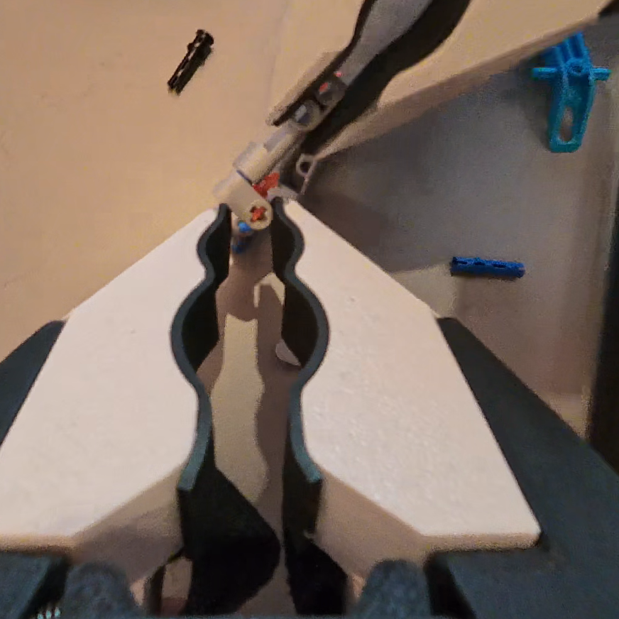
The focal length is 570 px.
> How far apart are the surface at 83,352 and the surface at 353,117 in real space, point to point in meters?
roughly 0.078 meters
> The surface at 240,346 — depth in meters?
roughly 0.184 meters
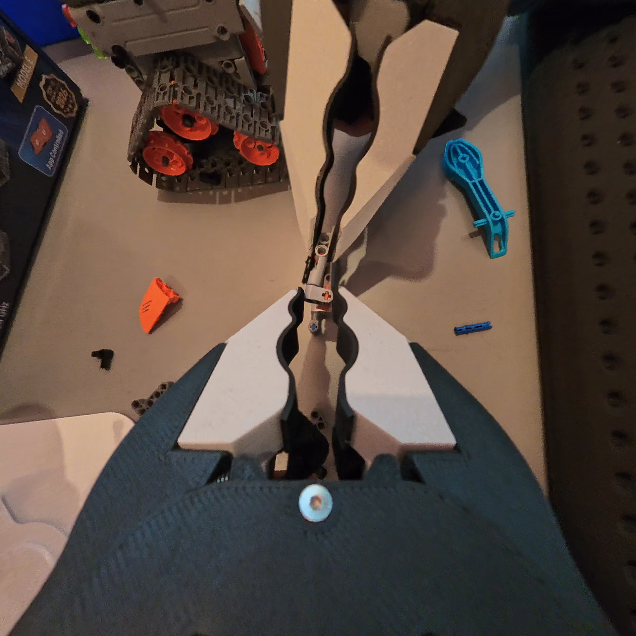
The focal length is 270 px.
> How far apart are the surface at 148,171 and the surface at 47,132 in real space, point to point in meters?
roughly 0.108 meters
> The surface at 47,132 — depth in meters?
roughly 0.240 meters
